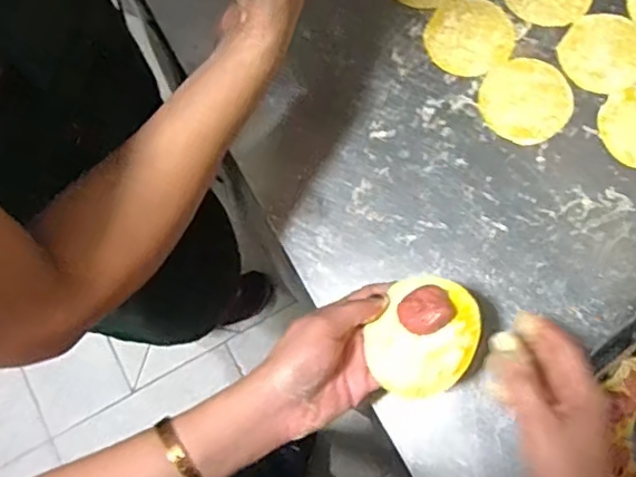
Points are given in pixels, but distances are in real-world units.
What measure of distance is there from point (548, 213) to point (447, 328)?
18.0 centimetres

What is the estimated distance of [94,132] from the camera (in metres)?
0.568

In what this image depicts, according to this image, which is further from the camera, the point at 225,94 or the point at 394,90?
the point at 394,90

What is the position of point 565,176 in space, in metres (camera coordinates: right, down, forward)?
(0.219, -0.055, 0.556)

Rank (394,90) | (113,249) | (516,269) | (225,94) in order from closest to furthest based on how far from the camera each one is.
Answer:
(113,249)
(225,94)
(516,269)
(394,90)

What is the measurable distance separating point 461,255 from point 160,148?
0.272 meters

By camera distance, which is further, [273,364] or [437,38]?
[437,38]

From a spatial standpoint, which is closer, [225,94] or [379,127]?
[225,94]

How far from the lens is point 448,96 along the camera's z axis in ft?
1.918

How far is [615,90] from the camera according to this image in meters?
0.574

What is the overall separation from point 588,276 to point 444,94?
8.17 inches

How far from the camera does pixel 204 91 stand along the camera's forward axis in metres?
0.415

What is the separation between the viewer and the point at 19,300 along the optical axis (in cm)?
33.5

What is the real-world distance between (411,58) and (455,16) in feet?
0.201

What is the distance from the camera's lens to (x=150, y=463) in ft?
1.251

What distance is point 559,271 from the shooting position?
532 millimetres

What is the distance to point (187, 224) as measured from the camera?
419mm

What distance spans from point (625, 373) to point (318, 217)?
278mm

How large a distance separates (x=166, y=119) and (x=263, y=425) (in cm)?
20.3

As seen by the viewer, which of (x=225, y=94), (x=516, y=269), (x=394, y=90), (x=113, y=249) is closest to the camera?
(x=113, y=249)

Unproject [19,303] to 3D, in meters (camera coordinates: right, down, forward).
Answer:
(-0.153, 0.034, 0.336)

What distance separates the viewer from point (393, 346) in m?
0.445

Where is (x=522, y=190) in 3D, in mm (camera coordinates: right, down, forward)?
(181, -43, 556)
